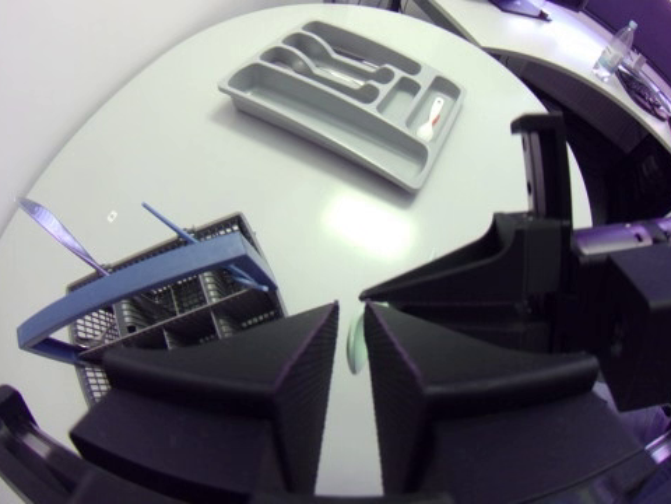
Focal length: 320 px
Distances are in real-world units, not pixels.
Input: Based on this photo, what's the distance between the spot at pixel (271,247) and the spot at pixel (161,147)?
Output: ~27.0 cm
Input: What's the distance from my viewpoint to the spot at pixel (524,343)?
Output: ~11.7 cm
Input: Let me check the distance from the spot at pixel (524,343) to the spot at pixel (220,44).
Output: ~75.6 cm
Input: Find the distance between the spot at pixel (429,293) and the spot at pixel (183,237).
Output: ~22.8 cm
